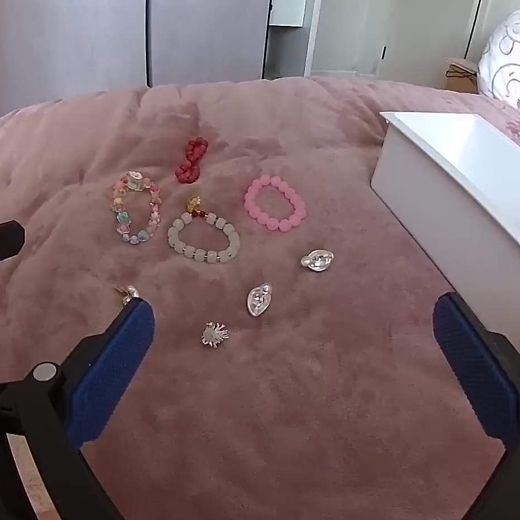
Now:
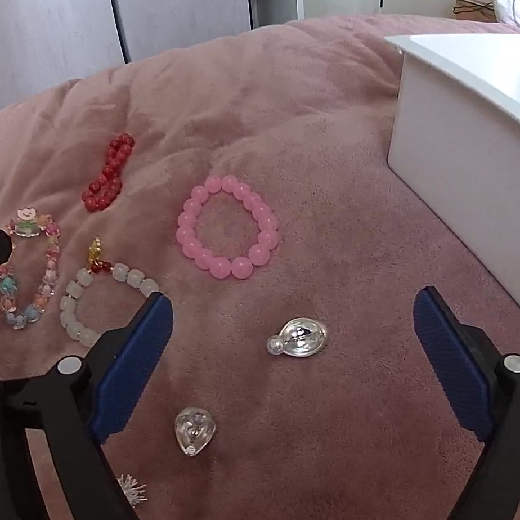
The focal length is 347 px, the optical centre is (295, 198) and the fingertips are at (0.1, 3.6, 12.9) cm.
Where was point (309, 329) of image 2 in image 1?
[323, 255]
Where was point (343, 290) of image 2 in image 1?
[339, 242]
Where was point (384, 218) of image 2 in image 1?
[364, 211]
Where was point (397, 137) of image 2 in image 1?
[378, 172]
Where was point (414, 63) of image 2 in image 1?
[395, 130]
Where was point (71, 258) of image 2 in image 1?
[171, 207]
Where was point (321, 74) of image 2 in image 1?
[333, 122]
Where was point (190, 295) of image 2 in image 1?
[254, 236]
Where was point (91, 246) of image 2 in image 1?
[191, 201]
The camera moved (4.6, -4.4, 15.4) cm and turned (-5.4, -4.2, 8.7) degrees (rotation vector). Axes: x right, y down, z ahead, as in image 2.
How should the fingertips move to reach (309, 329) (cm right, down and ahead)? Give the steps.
Match in image 1: (323, 255)
Lens distortion: small
With the camera's turn undone = (323, 255) rotated by (5.4, 4.2, -8.7) degrees = (354, 216)
Shift in y = 216 - 329 = -113 px
Pixels from centre = 216 - 198 = 18 px
Depth = (focal length * move down - pixels from centre * move ahead) / shift = (347 * (-4.4) - 18 * 15.4) / (-113) = (-1526.8 - 277.2) / (-113) = -1804 / (-113) = 16.0 cm
Right of the camera: about 0.7 cm
Down from the camera: about 6.4 cm
From the fingertips = (right, down, depth) - fingertips = (0.7, 6.4, 16.0) - (0.1, 3.6, 12.9) = (0.6, 2.8, 3.1) cm
Between the fingers? no
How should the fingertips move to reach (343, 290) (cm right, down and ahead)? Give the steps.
Match in image 1: (339, 242)
Lens distortion: small
With the camera's turn undone = (339, 242) rotated by (5.4, 4.2, -8.7) degrees = (368, 200)
Shift in y = 200 - 290 = -90 px
Pixels from centre = 200 - 198 = 2 px
Depth = (focal length * move down - pixels from centre * move ahead) / shift = (347 * (-4.4) - 2 * 15.4) / (-90) = (-1526.8 - 30.8) / (-90) = -1557.6 / (-90) = 17.3 cm
Right of the camera: about 2.5 cm
Down from the camera: about 4.8 cm
From the fingertips = (right, down, depth) - fingertips = (2.5, 4.8, 17.3) - (0.1, 3.6, 12.9) = (2.4, 1.2, 4.4) cm
Between the fingers? no
